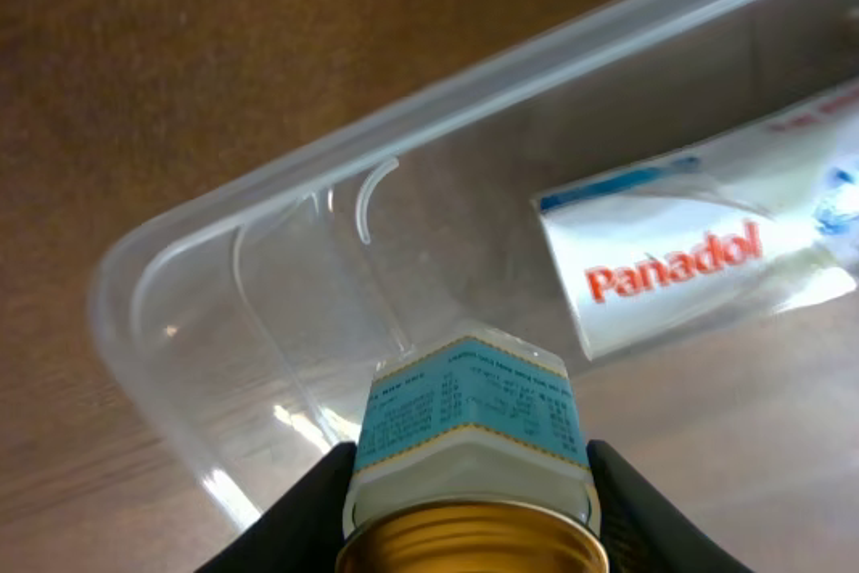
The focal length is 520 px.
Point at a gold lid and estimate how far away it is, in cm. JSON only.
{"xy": [452, 535], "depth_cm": 7.1}
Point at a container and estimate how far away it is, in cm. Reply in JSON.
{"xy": [800, 419], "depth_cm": 21.6}
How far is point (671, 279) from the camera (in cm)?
14.9
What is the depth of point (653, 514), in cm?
6.7
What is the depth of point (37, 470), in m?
0.228
